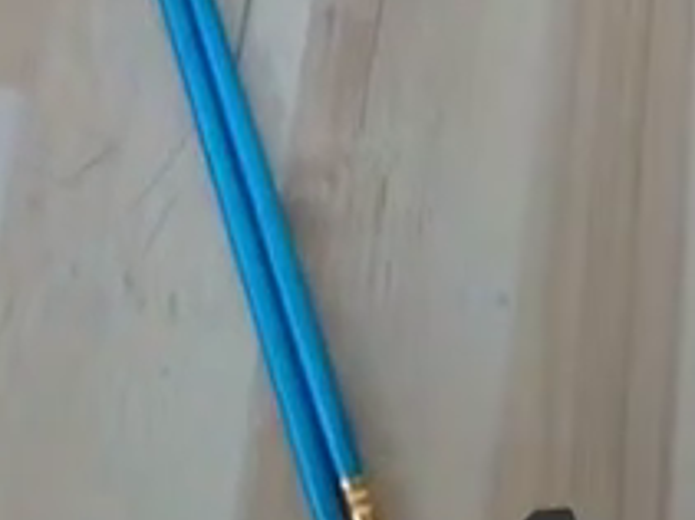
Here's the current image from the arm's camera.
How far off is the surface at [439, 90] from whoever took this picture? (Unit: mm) About 204 mm from the camera.
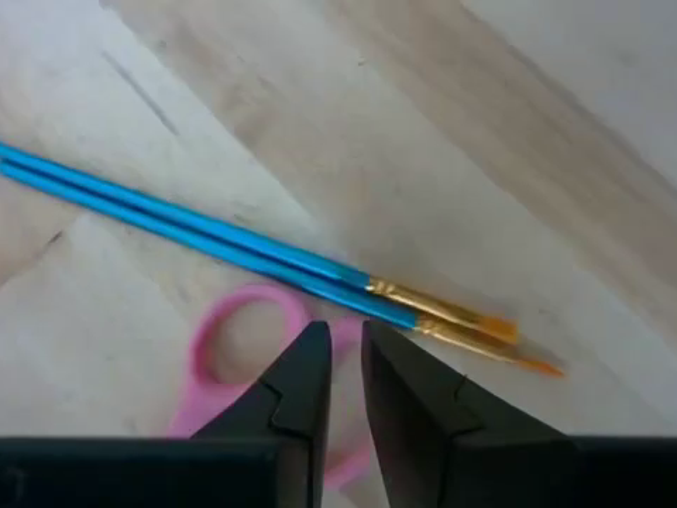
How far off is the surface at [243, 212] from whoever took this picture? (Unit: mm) About 130 mm from the camera.
